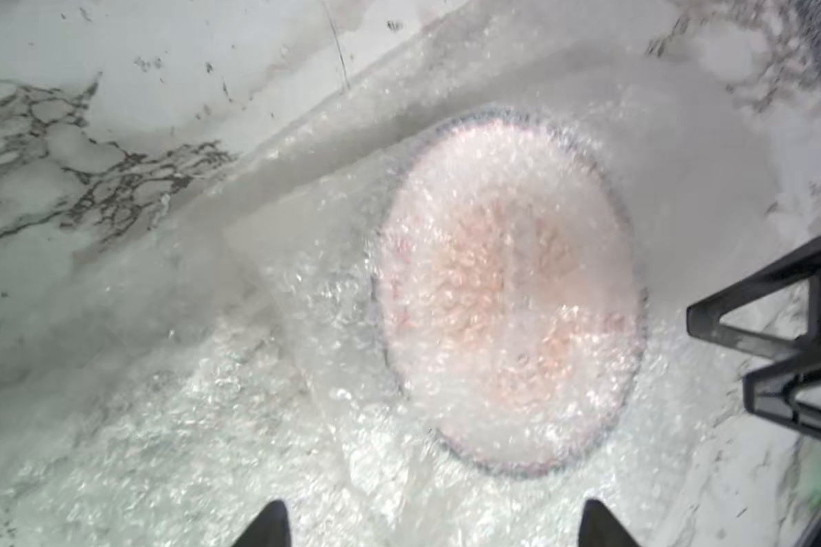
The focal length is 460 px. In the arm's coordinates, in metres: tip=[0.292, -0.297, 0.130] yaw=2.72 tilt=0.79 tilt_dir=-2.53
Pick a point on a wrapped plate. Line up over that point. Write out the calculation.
Wrapped plate: pixel (509, 292)
Going straight down, the gripper lands at: (297, 430)
Gap right in the image ≈ 0.113 m
Gap up in the image ≈ 0.062 m
Image right, in the arm's axes = (cos(yaw), sin(yaw)) = (cos(2.72), sin(2.72)) = (-0.912, 0.409)
Image up, in the arm's axes = (-sin(yaw), cos(yaw)) = (-0.409, -0.912)
Move = gap right × image right + gap up × image up = 0.113 × (-0.912, 0.409) + 0.062 × (-0.409, -0.912) = (-0.128, -0.010) m
Goal = tip + move = (0.292, -0.297) + (-0.128, -0.010) = (0.164, -0.307) m
Length of the move = √((-0.128)² + (-0.010)²) = 0.128 m
Lined up before the move (within 0.02 m)? 0.128 ≥ 0.02, so no
